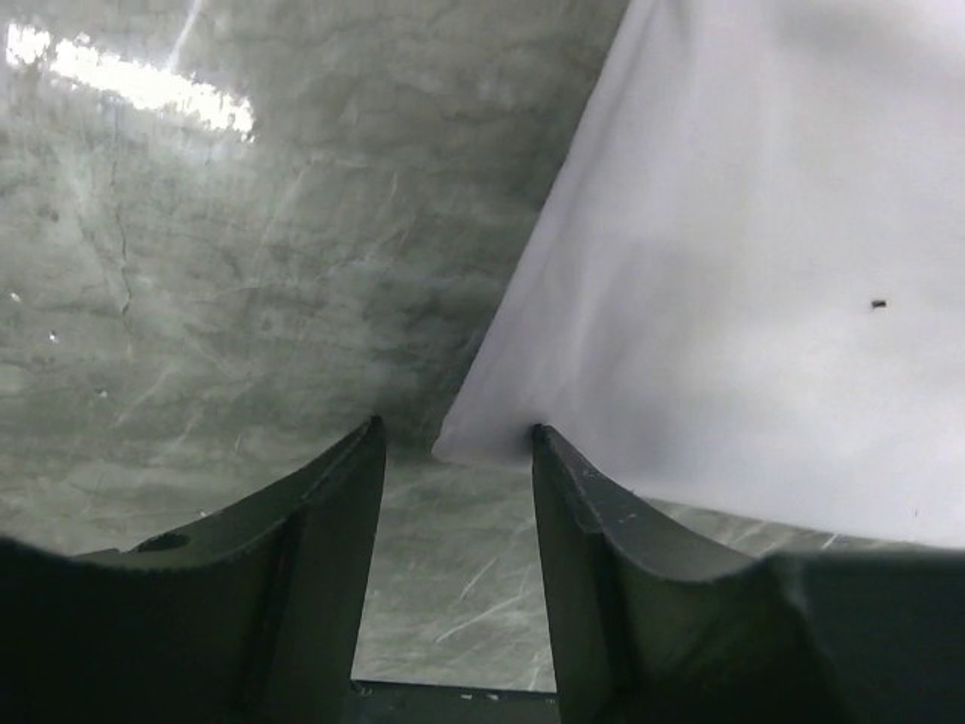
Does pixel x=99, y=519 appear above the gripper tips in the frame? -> no
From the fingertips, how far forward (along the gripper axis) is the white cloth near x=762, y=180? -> 3.0 cm
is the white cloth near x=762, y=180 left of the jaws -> no
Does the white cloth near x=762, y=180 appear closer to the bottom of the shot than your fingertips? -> no
